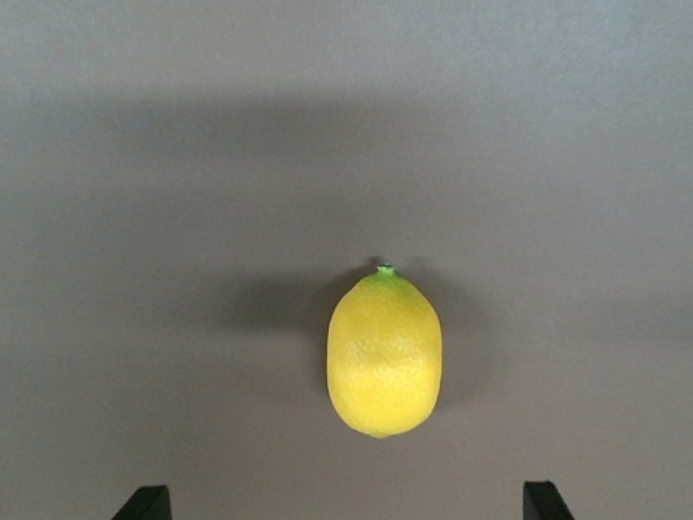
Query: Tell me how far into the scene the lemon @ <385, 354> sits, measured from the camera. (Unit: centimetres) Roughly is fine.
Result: 29 centimetres
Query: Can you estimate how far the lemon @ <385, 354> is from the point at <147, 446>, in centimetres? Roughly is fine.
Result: 20 centimetres
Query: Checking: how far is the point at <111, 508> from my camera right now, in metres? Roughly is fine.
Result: 0.42 metres
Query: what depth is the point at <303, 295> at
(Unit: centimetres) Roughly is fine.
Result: 35 centimetres
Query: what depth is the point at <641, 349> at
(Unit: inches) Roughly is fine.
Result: 13 inches
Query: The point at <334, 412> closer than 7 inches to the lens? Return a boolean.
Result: false
